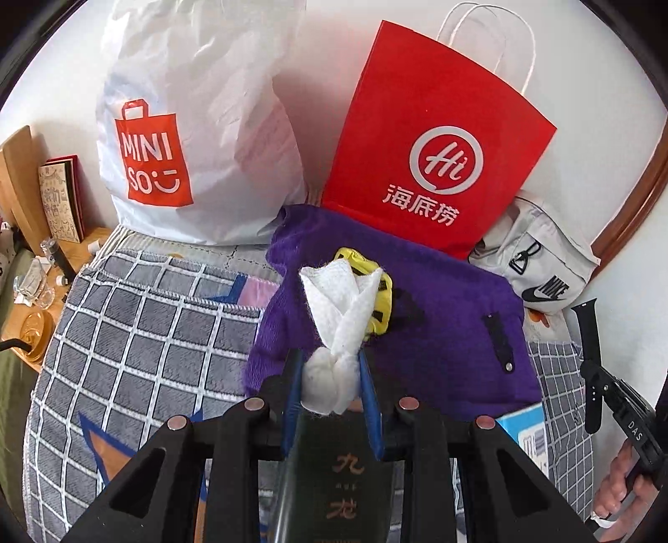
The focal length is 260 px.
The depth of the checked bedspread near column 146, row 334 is 19.9 centimetres.
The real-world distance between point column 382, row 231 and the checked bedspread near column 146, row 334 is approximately 29.4 centimetres.
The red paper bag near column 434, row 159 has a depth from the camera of 23.0 centimetres.
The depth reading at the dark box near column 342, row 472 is 13.3 centimetres.
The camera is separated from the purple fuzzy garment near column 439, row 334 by 29.1 centimetres.
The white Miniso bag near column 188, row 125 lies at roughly 13.2 centimetres from the camera.
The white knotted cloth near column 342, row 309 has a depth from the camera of 13.3 centimetres.
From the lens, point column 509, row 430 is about 17.9 centimetres away.
